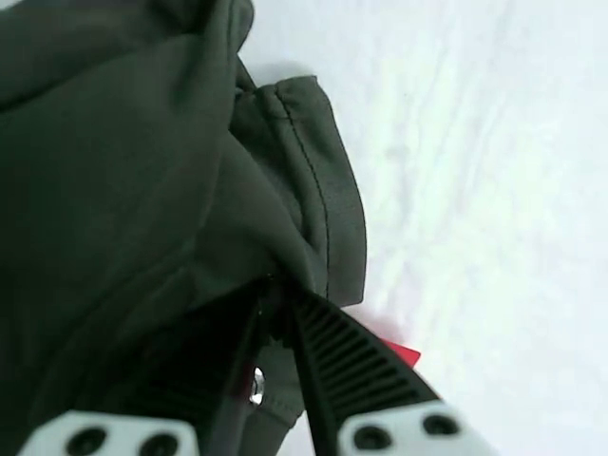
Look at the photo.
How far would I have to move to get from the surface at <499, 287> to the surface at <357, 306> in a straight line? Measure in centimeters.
about 5.4 cm
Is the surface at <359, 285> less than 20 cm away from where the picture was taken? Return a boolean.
true
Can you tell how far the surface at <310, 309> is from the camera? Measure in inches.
about 4.6 in
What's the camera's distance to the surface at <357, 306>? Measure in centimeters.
about 16.7 cm
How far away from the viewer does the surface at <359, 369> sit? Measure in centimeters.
about 9.2 cm
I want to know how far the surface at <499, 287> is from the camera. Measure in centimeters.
about 16.4 cm
